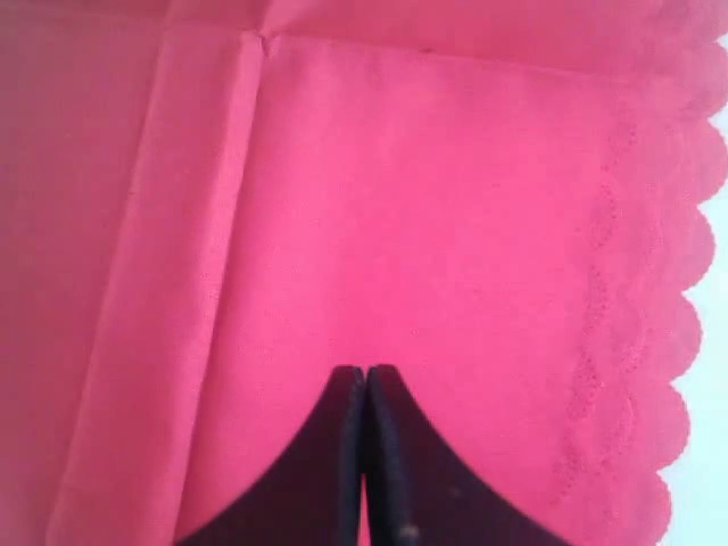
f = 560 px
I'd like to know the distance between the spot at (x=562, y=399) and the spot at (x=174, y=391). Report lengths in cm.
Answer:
Between the spot at (x=562, y=399) and the spot at (x=174, y=391), the distance is 17.1 cm.
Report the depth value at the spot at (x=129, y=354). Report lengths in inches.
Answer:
The spot at (x=129, y=354) appears at a camera distance of 10.3 in.
